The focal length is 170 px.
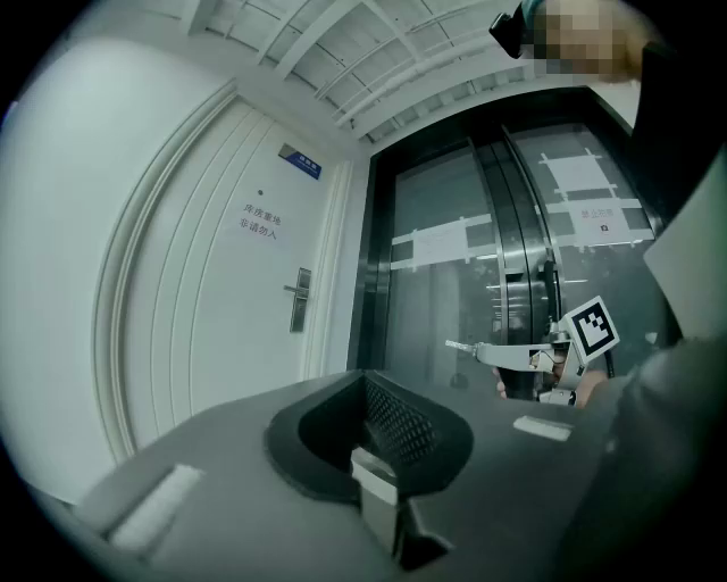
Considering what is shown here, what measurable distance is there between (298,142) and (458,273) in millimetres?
1227

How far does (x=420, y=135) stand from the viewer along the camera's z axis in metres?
1.17

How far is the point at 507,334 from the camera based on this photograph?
0.58 m

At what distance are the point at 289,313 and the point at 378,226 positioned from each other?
83.7cm

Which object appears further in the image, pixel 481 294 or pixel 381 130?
pixel 381 130

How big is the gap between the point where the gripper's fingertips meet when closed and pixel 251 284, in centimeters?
75.5

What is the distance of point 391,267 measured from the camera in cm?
108.5

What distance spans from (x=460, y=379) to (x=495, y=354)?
64.1cm

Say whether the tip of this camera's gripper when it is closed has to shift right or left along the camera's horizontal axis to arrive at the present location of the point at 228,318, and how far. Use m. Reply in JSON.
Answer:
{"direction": "left", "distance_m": 0.568}

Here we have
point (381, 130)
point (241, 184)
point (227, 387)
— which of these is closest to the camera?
point (227, 387)

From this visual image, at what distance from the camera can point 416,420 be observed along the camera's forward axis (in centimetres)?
6.0

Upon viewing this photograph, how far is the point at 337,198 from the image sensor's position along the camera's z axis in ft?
3.37

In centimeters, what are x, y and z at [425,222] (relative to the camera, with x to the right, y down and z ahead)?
(36.7, -40.4, 100.0)

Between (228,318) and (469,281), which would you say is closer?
(228,318)

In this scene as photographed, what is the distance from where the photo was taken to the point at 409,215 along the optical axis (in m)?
1.09

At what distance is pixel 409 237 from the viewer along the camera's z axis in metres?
1.05

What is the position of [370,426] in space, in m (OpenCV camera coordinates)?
(0.003, 0.088, 0.090)

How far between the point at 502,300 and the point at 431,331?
36.9 cm

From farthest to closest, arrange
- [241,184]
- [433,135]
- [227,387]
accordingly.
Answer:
1. [433,135]
2. [241,184]
3. [227,387]

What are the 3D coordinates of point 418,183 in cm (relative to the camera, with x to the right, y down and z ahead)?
(37.9, -75.3, 111.0)

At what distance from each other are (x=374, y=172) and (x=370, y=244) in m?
0.70

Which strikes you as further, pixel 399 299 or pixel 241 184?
pixel 399 299

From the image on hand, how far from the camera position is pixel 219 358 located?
53.2 cm

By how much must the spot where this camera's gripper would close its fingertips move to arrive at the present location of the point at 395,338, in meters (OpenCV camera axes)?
(0.159, 0.240, 0.837)

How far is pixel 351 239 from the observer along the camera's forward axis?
1.10 meters

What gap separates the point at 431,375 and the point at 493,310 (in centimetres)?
42.7

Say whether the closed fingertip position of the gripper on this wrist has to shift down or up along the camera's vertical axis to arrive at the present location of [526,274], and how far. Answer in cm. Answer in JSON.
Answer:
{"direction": "up", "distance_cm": 10.7}
